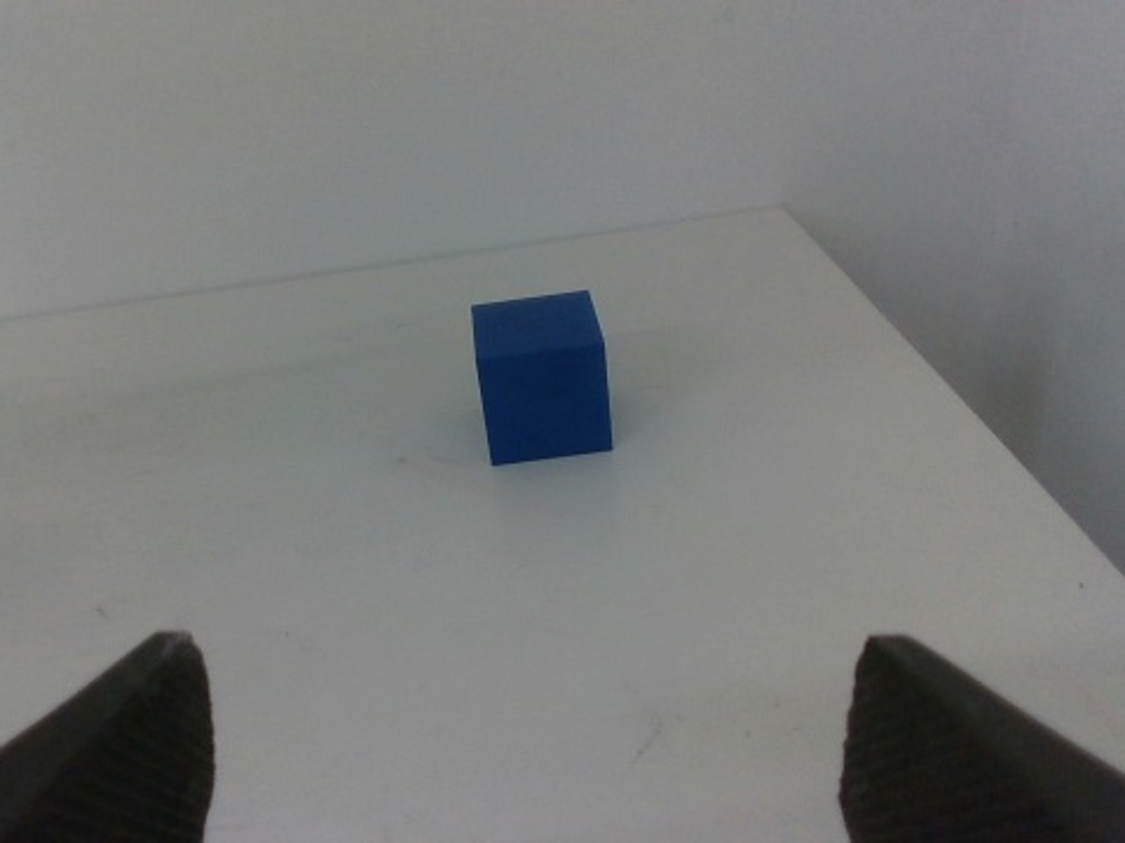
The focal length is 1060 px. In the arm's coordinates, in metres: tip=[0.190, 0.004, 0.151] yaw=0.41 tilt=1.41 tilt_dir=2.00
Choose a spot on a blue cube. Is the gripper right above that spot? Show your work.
Blue cube: at (542, 378)
Spot straight below the gripper: below the picture
Error right in the picture ~ 0.006 m
Error up in the picture ~ 0.281 m
Picture right, in the arm's axes = (cos(yaw), sin(yaw)) = (cos(0.41), sin(0.41)) = (0.917, 0.399)
Picture up, in the arm's axes = (-sin(yaw), cos(yaw)) = (-0.399, 0.917)
Move = error right * picture right + error up * picture up = 0.006 * (0.917, 0.399) + 0.281 * (-0.399, 0.917) = (-0.107, 0.260) m
Target = tip + move = (0.190, 0.004) + (-0.107, 0.260) = (0.083, 0.264) m
Distance to move = sqrt((-0.107)**2 + 0.260**2) = 0.281 m
Lined up (within 0.02 m)? 0.281 >= 0.02, so no
